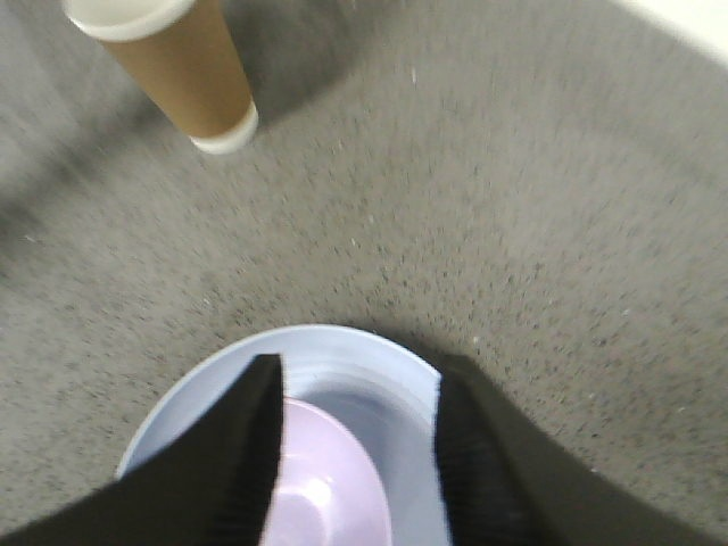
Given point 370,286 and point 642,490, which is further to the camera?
point 370,286

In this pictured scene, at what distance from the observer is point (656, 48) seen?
16.14 inches

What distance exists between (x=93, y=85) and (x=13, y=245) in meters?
0.154

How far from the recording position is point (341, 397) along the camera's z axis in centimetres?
32.2

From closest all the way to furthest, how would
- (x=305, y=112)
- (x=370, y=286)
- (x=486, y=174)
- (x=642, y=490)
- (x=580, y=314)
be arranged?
(x=642, y=490) < (x=580, y=314) < (x=370, y=286) < (x=486, y=174) < (x=305, y=112)

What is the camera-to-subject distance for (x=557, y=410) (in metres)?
0.316

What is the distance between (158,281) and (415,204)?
0.610ft

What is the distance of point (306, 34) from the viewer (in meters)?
0.467

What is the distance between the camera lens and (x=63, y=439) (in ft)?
1.147

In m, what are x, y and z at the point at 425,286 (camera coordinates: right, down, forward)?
(0.037, 0.015, 0.358)

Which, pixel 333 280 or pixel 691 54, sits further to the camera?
pixel 691 54

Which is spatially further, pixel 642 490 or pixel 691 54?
pixel 691 54

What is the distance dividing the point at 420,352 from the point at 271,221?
0.465 feet

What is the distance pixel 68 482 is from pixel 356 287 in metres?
0.209

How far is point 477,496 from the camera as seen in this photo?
0.086 m

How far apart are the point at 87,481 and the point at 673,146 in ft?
1.407

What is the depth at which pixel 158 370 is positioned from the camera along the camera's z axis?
1.182 ft

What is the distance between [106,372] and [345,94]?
263 millimetres

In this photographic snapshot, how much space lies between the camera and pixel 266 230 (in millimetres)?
393

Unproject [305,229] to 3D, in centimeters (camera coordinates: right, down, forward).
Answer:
(-4.4, -2.4, 38.8)

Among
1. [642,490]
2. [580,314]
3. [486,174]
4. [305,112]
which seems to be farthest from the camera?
[305,112]

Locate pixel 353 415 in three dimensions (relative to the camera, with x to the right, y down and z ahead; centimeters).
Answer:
(-0.9, 8.7, 32.0)

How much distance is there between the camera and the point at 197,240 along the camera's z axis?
0.397m
